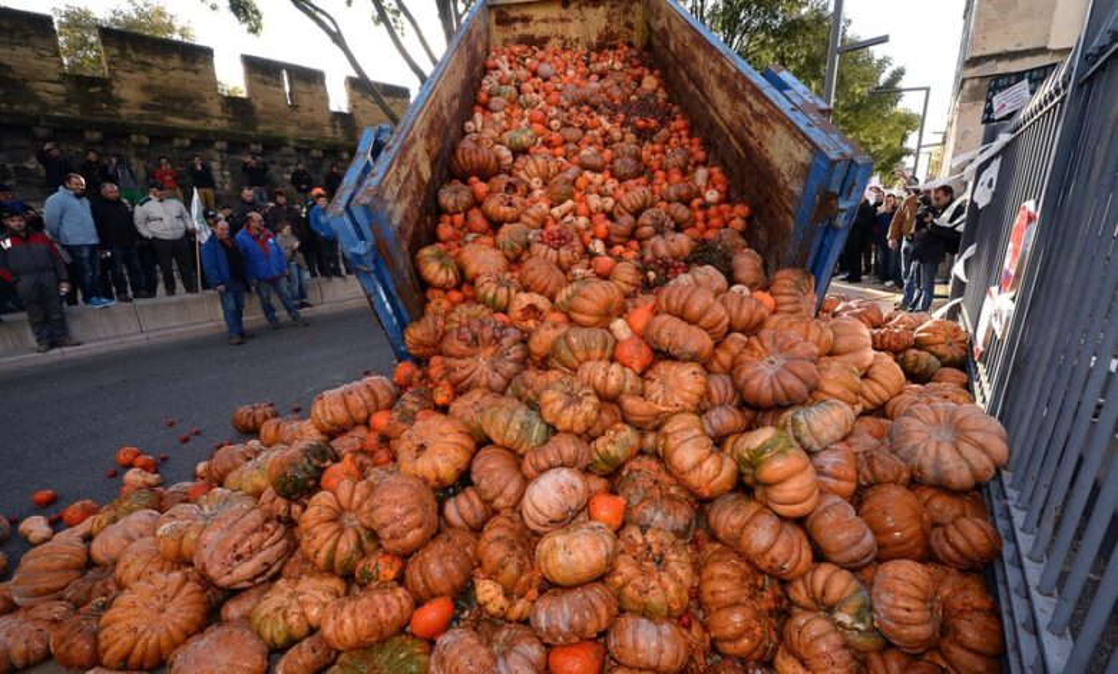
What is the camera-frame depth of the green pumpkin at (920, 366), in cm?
446.9
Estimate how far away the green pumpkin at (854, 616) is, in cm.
249.0
